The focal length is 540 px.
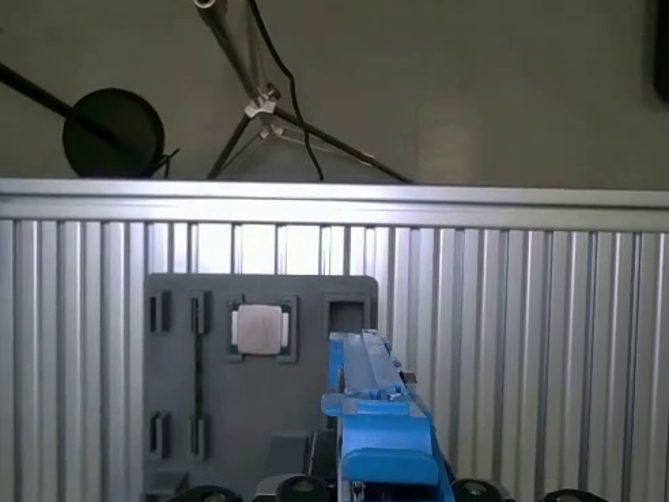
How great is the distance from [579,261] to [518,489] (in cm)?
21.2

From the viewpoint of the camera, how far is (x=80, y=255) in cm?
47.5

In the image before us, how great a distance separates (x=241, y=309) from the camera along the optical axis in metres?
0.457

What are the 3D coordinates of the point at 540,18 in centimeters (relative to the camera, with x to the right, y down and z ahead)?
(49.4, -55.7, 132.6)

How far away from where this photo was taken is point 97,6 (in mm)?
1296

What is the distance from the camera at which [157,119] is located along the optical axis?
1252mm

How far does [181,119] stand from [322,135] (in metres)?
0.439

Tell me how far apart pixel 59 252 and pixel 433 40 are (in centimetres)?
108.8

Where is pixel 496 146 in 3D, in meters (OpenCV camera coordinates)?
(0.386, -0.248, 1.301)

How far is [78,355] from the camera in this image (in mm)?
469

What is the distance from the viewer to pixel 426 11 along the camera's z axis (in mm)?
1317

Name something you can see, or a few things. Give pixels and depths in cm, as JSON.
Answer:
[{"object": "disk", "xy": [380, 493], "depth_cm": 10.8}]

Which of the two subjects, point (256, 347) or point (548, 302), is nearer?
point (256, 347)

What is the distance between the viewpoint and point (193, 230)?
0.478 m

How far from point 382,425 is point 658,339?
0.466 m

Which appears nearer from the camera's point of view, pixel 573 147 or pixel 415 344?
pixel 415 344

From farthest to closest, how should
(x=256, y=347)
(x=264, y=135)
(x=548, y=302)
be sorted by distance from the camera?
(x=264, y=135)
(x=548, y=302)
(x=256, y=347)

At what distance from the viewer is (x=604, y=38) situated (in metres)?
1.326
